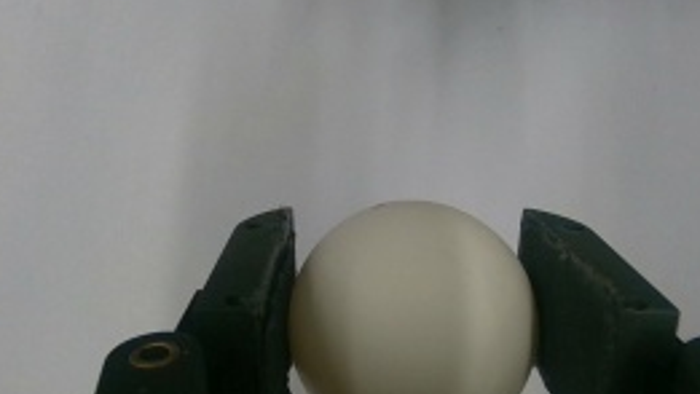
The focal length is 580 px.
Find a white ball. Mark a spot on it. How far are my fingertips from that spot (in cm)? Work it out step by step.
Where the fingertips would meet: at (406, 258), depth: about 11.4 cm
White ball: at (414, 301), depth: about 7.5 cm
Forward = object depth - fingertip depth = 7.5 - 11.4 = -3.9 cm
Right of the fingertips: about -0.2 cm
Down from the fingertips: about 0.3 cm
Straight-line distance = sqrt(forward^2 + right^2 + down^2) = sqrt((-3.9)^2 + (-0.2)^2 + 0.3^2) = 3.9 cm
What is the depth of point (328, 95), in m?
0.31
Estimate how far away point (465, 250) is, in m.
0.08
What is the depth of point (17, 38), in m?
0.36
